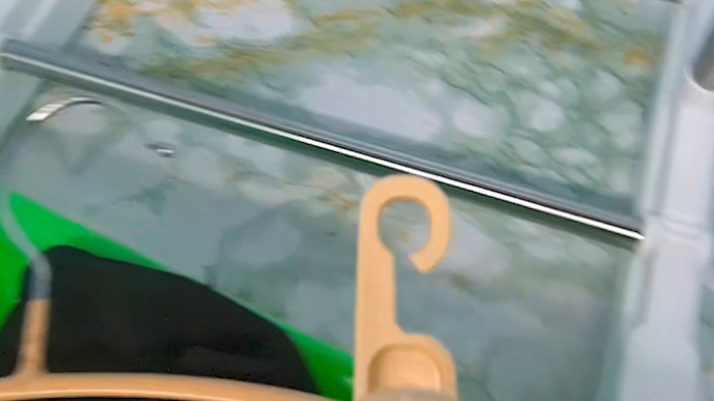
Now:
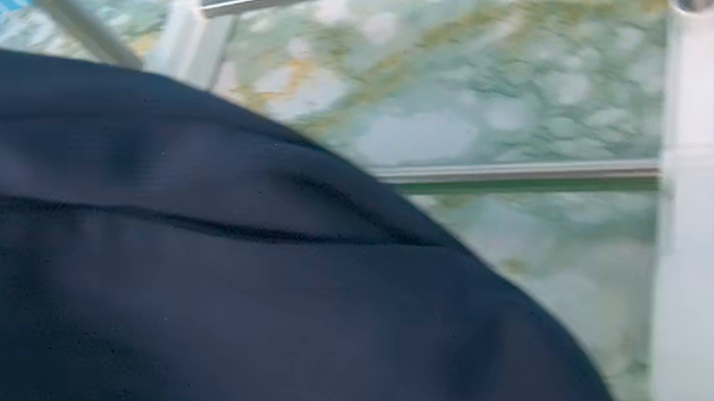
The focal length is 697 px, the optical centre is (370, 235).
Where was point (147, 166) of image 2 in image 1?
moved
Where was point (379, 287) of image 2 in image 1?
moved
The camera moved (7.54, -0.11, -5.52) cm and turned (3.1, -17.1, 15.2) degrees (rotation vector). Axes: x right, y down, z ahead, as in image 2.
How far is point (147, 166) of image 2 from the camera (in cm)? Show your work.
Same point in image 1: it moved, so can't triangulate
Depth ≈ 14.2 cm
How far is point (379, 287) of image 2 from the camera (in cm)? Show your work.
Same point in image 1: it moved, so can't triangulate
Depth ≈ 15.8 cm
